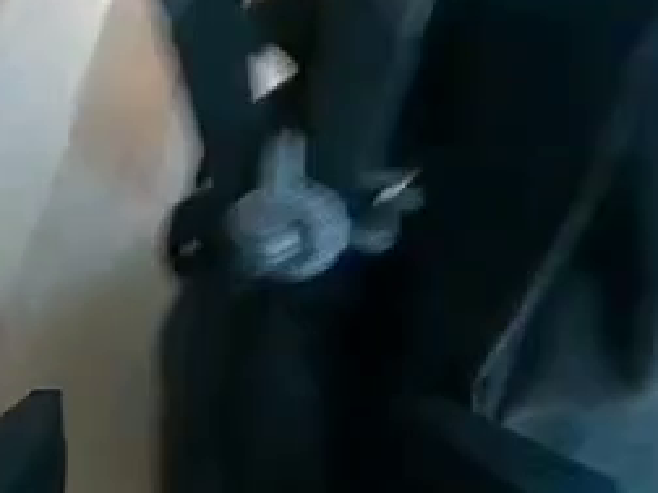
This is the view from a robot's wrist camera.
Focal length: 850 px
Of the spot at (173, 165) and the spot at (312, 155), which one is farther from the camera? I'd go with the spot at (173, 165).
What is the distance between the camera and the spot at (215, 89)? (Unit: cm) 10.2 cm, roughly.
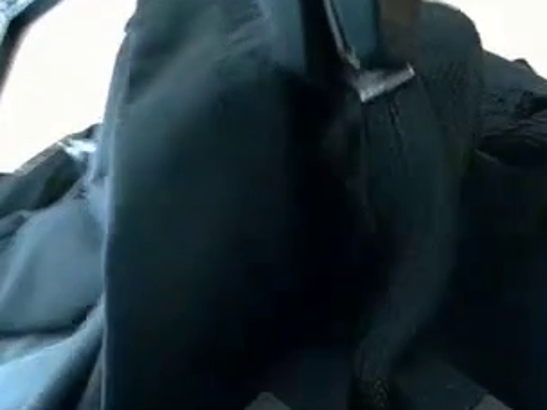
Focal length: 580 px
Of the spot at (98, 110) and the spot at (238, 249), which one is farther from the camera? I'd go with the spot at (98, 110).
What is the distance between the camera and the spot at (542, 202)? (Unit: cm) 11.0 cm, roughly.
